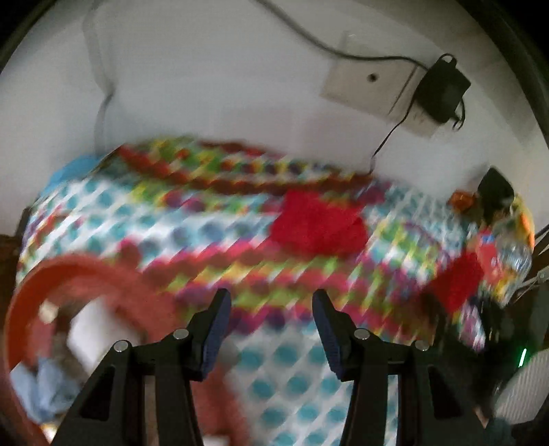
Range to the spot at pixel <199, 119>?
22.7cm
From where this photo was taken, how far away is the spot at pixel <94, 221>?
18.1cm
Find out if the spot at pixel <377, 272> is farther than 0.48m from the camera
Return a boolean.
false
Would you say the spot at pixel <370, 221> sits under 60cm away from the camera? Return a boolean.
true
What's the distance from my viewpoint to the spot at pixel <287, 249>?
22.5cm
